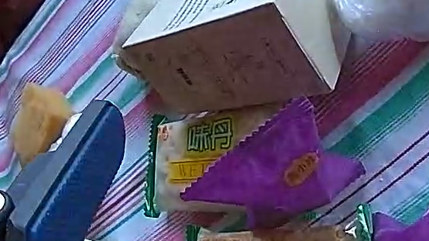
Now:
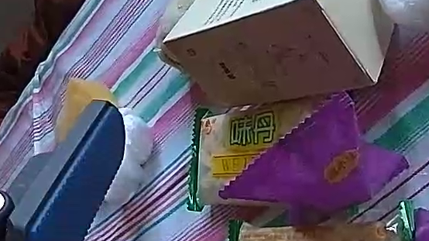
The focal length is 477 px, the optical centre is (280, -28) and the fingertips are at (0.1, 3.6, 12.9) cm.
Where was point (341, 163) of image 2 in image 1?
[301, 166]
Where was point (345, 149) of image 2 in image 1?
[305, 153]
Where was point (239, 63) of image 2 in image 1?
[197, 69]
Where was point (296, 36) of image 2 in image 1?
[254, 43]
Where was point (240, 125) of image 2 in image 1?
[197, 132]
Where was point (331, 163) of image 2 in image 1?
[290, 166]
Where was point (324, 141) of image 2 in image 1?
[284, 144]
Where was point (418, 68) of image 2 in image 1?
[374, 76]
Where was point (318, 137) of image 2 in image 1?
[278, 141]
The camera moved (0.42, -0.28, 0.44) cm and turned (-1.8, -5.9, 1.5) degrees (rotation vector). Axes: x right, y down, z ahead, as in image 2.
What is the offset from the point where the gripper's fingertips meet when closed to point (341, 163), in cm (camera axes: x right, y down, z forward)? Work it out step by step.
In image 1: (301, 166)
Lens distortion: too large to triangulate
Depth: about 15.4 cm
Right of the camera: about 2.1 cm
Down from the camera: about 6.6 cm
From the fingertips = (right, down, depth) - fingertips = (2.1, 6.6, 15.4) - (0.1, 3.6, 12.9) = (2.0, 3.0, 2.5) cm
Is that point where the fingertips would close? no
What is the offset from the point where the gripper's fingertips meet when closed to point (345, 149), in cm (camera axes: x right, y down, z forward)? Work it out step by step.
In image 1: (305, 153)
Lens distortion: too large to triangulate
Depth: about 15.4 cm
Right of the camera: about 2.2 cm
Down from the camera: about 6.0 cm
From the fingertips = (right, down, depth) - fingertips = (2.2, 6.0, 15.4) - (0.1, 3.6, 12.9) = (2.1, 2.4, 2.5) cm
Is that point where the fingertips would close? no
